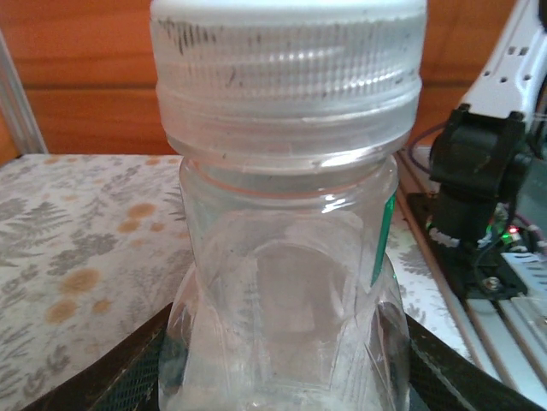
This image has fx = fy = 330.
depth to the surface at (83, 126): 27.3 inches
viewer distance to the surface at (130, 259): 15.5 inches
depth to the surface at (531, 237): 15.8 inches
